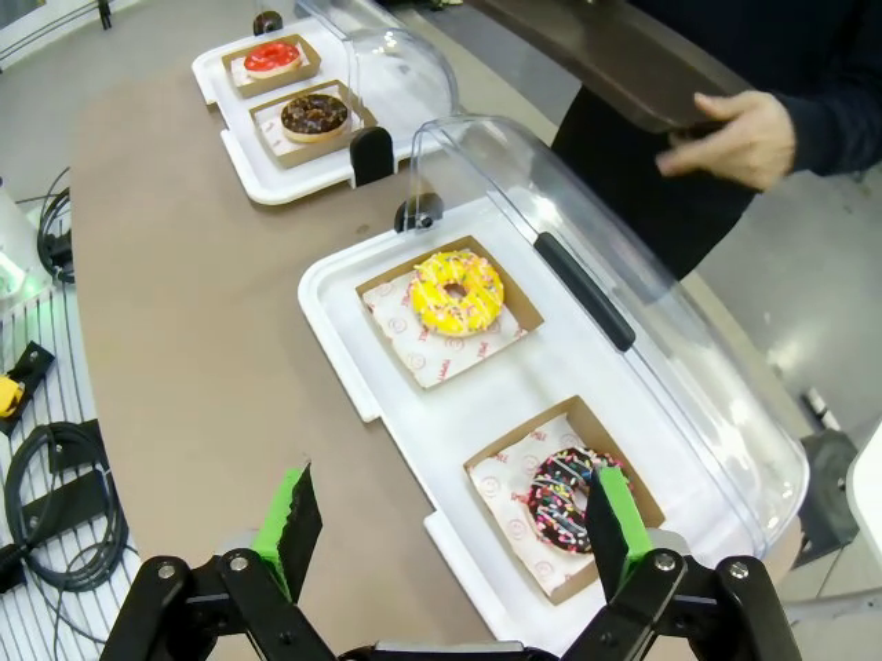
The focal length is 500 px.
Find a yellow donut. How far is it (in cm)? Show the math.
Pixel: (458, 292)
Edges: (411, 298), (501, 289)
Span in pixels = √((501 - 411)² + (298 - 289)²) = 90 px
Physical span ≈ 9.1 cm
Distance from the camera = focal length · physical span / span in pixels = 500 · 9.1 / 90 = 50.6 cm
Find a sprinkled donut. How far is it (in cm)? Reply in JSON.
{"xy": [561, 475], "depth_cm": 40.3}
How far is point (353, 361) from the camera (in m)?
0.459
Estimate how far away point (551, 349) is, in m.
0.505
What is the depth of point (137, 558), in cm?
49.4
